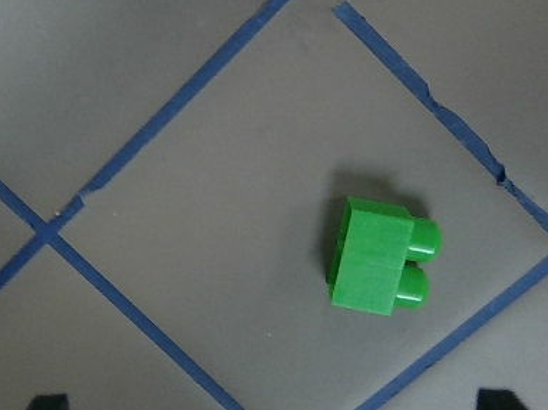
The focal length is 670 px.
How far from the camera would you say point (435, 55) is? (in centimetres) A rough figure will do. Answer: I'd say 41 centimetres.
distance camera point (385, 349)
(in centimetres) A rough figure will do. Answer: Looks like 46 centimetres.
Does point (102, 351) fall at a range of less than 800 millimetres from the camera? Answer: yes
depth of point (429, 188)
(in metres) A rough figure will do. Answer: Looks like 0.43 metres.
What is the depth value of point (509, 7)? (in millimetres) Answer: 397 millimetres or so.
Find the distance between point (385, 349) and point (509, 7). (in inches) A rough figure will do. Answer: Just about 9 inches.
